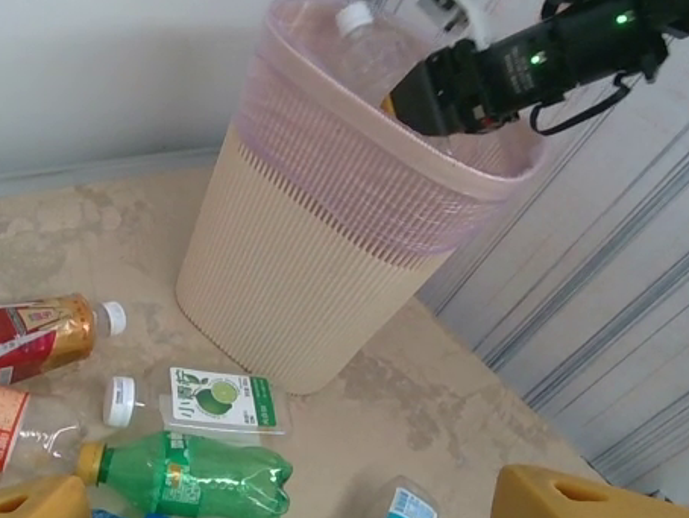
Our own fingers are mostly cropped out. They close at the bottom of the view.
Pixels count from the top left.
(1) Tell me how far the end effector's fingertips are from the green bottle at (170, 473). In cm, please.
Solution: Roughly 36.0 centimetres
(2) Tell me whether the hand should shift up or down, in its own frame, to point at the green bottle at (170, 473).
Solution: Down
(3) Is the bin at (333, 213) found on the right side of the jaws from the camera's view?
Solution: Yes
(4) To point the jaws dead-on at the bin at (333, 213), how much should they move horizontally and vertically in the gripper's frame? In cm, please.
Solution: Right 3.7 centimetres, down 8.6 centimetres
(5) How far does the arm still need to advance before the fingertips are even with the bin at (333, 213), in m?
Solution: Roughly 0.371 metres
